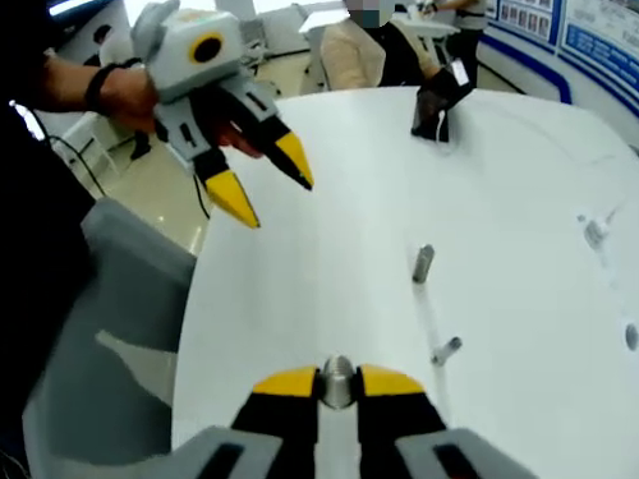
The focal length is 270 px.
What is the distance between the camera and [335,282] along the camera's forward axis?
11.55 inches

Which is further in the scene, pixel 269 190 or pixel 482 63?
pixel 482 63

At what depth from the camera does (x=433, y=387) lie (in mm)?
207

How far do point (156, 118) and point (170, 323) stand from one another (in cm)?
28.4

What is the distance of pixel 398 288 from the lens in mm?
276

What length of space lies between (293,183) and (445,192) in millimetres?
228

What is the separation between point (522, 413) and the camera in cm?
16.4

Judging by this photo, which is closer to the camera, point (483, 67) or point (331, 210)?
point (331, 210)

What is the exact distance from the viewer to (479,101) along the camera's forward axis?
0.515 meters

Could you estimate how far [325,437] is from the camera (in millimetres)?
196

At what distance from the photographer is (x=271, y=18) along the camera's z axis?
3.054m

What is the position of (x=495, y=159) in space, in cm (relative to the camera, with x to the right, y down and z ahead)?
(30.3, -14.2, 38.0)

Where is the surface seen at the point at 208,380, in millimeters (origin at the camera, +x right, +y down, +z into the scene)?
(-121, 150, 243)

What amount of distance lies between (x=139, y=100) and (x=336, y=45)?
833mm

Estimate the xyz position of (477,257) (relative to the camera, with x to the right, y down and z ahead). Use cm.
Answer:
(18.7, 2.1, 27.9)

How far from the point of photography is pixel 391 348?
23.9 cm

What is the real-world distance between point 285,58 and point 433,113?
4226mm

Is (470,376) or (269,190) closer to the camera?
(470,376)

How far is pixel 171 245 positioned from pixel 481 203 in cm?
43.1

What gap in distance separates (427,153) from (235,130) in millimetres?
319

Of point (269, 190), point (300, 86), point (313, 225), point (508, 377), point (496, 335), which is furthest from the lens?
point (300, 86)

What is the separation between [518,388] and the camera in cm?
18.0

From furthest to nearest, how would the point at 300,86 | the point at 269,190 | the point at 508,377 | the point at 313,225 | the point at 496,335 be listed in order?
the point at 300,86, the point at 269,190, the point at 313,225, the point at 496,335, the point at 508,377
